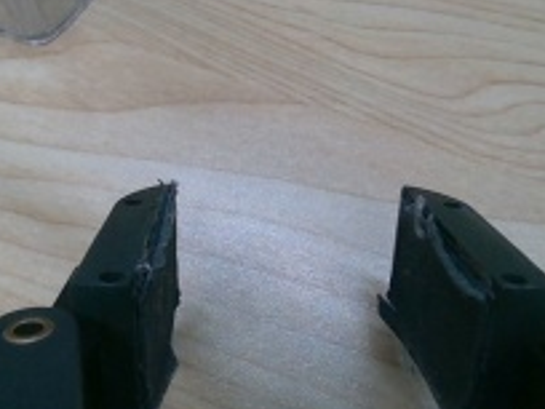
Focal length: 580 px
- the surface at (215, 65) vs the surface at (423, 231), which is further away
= surface at (215, 65)
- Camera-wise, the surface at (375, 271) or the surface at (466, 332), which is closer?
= surface at (466, 332)
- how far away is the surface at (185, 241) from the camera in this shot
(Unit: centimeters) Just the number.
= 12.1
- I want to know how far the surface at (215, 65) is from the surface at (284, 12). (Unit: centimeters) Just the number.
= 2.6
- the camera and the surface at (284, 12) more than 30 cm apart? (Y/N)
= N
